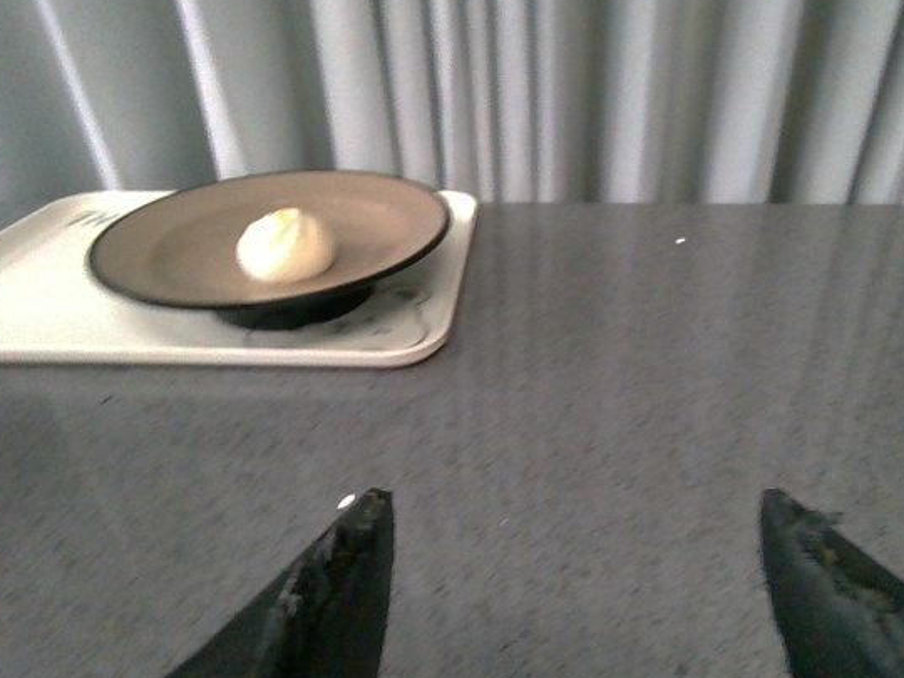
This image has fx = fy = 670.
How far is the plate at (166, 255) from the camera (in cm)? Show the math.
Actual size ≈ 22.2 cm
Opposite edges: (91, 251), (446, 229)
Apparent size = sqrt((446 - 91)^2 + (251 - 229)^2) = 356 px
Distance from the camera = focal length * actual size / apparent size = 670 * 22.2 / 356 = 41.8 cm
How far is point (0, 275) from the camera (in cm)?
50.6
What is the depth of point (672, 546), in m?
0.275
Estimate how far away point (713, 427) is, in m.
0.342
